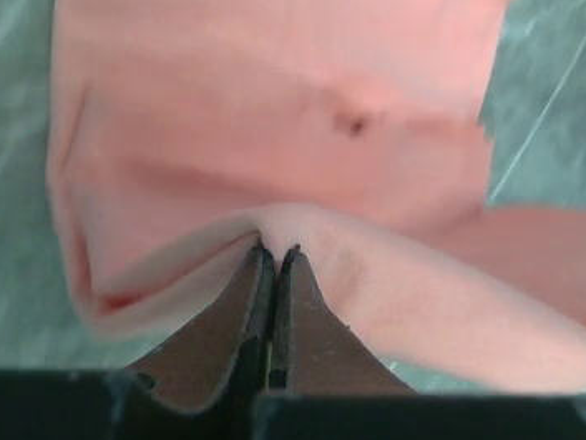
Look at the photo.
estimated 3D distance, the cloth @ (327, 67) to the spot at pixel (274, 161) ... 48 millimetres.
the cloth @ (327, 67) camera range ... 279 millimetres.
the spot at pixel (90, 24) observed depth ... 215 millimetres.
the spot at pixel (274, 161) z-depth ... 273 millimetres.
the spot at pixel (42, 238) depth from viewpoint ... 234 millimetres.
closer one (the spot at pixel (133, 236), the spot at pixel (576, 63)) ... The spot at pixel (133, 236).
